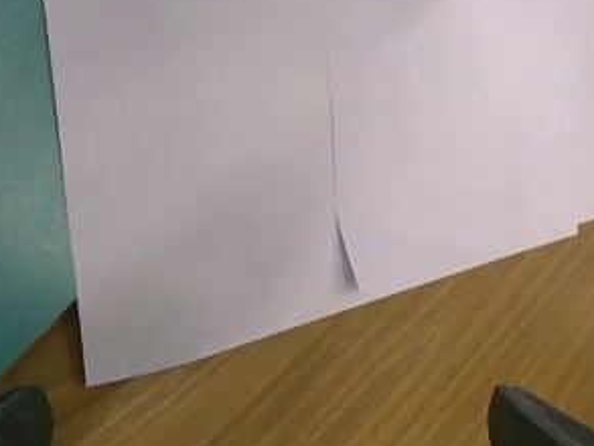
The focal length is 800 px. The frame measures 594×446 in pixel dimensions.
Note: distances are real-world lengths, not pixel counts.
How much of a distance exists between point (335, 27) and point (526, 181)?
0.10 metres

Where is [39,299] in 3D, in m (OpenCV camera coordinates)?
(-0.052, 0.015, 0.160)

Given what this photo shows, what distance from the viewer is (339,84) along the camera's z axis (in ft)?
0.70

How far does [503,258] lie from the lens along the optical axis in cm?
27.3

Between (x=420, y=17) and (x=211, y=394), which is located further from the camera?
(x=420, y=17)

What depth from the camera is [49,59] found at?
160 millimetres

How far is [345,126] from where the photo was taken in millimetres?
216

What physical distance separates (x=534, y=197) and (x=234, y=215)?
0.439 ft

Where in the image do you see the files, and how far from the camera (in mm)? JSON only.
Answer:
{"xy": [497, 51], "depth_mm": 261}

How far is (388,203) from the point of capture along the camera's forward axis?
0.754ft

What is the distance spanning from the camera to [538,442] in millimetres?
119

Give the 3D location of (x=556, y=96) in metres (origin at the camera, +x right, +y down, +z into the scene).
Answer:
(0.092, -0.045, 0.287)

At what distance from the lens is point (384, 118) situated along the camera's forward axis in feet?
0.74

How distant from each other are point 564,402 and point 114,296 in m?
0.21

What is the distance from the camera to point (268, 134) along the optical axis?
0.651 ft

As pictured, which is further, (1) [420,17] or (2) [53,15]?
(1) [420,17]

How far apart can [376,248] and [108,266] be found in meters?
0.09

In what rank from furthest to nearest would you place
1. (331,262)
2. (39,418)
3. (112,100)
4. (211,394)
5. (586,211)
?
(586,211) → (331,262) → (211,394) → (112,100) → (39,418)
